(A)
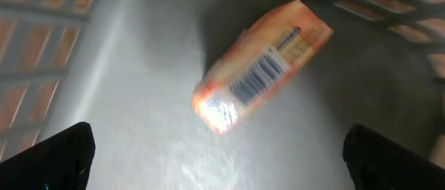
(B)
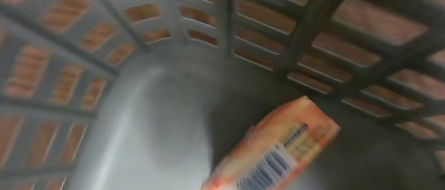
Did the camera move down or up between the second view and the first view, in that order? Down.
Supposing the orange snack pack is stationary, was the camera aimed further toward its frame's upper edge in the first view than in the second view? No.
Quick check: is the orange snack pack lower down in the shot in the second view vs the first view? Yes.
